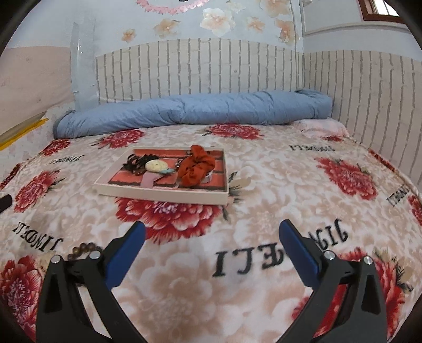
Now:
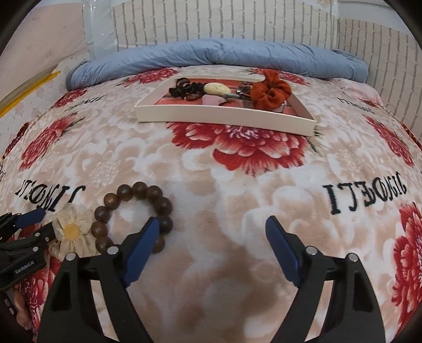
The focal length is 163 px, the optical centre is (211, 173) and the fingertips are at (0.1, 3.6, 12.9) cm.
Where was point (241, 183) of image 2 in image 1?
[148, 249]
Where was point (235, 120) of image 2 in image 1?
[160, 198]
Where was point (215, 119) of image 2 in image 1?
[146, 197]
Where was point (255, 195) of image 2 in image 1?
[154, 258]
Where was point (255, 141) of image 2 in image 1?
[172, 215]
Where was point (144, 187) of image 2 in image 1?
[93, 247]
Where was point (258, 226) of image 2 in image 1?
[149, 279]
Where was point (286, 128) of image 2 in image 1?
[202, 201]
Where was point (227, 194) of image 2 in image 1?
[137, 257]
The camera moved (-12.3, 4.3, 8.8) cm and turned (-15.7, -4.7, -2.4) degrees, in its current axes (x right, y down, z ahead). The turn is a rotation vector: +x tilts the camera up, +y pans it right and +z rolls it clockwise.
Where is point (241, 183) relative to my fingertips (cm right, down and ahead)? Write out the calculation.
Same point in image 1: (148, 249)
Lens distortion: too large to triangulate
Depth by eye ~ 18.4 cm
Right of the camera = (x - centre x) * depth / focal length = (241 - 211) * 18.4 / 163 = 3.4 cm
Down from the camera = (y - centre y) * depth / focal length = (183 - 173) * 18.4 / 163 = 1.1 cm
Offset = (right, down, depth) - fingertips = (3.4, 1.1, 18.4) - (0.1, 3.6, 12.9) = (3.3, -2.5, 5.5) cm
Between the fingers? no
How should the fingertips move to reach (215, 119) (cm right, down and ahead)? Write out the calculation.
Same point in image 1: (146, 197)
Lens distortion: too large to triangulate
Depth by eye ~ 26.2 cm
Right of the camera ~ 0.6 cm
Down from the camera ~ -8.9 cm
Offset = (right, down, depth) - fingertips = (0.6, -8.9, 26.2) - (0.1, 3.6, 12.9) = (0.5, -12.5, 13.3) cm
Between the fingers? no
